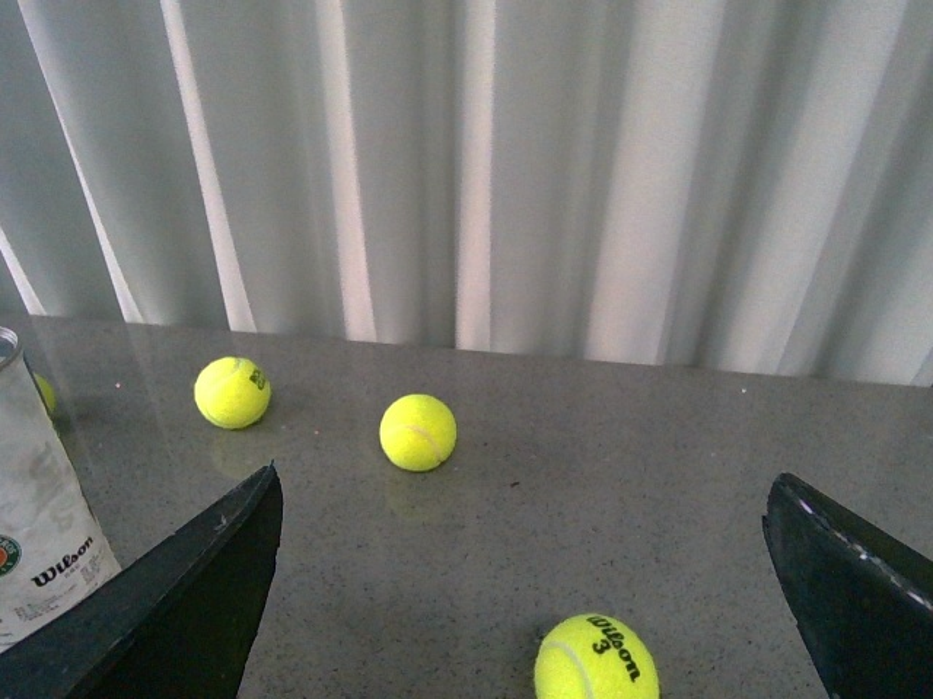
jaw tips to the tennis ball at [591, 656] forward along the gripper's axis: 4 in
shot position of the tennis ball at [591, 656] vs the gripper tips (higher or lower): lower
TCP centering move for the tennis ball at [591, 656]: right by 2 in, then down by 9 in
